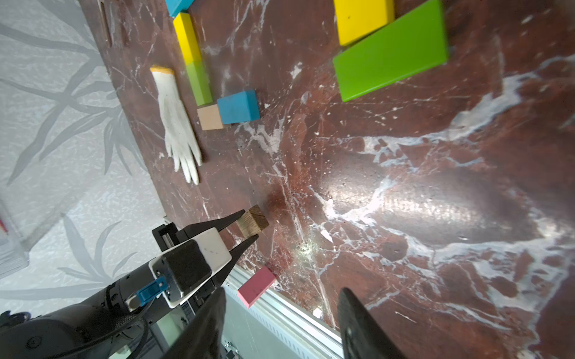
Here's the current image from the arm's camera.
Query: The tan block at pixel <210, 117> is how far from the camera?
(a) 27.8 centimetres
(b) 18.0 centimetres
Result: a
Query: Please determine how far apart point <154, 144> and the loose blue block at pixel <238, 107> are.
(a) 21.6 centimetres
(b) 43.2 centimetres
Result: b
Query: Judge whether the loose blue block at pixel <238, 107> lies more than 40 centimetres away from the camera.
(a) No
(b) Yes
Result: a
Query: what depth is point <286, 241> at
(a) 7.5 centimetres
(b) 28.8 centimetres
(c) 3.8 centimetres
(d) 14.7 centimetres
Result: b
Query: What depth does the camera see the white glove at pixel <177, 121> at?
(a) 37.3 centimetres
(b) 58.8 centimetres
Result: a
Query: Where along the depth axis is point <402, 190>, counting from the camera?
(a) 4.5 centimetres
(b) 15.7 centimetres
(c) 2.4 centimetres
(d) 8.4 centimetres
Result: b
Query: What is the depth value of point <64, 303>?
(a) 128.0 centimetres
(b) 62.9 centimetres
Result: b
